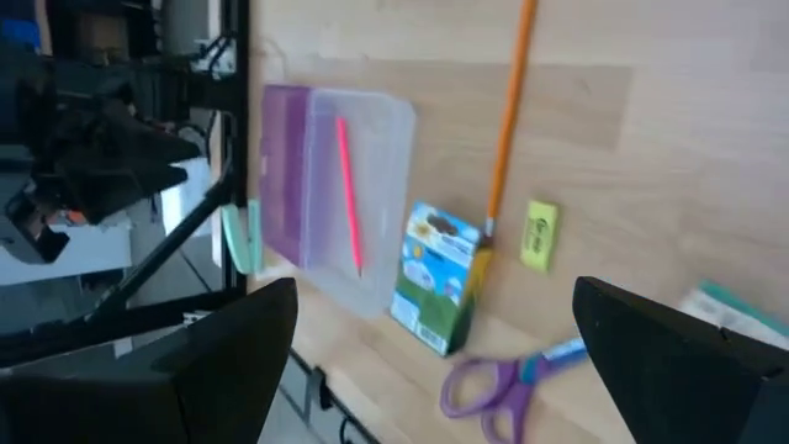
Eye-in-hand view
| the yellow eraser at [544, 211] aperture needed | 21 mm |
| the yellow eraser at [544, 211] longest visible dimension | 47 mm |
| depth reading for the yellow eraser at [544, 211] | 272 mm |
| direct distance the pink pencil at [340, 121]–the yellow eraser at [544, 211] | 252 mm |
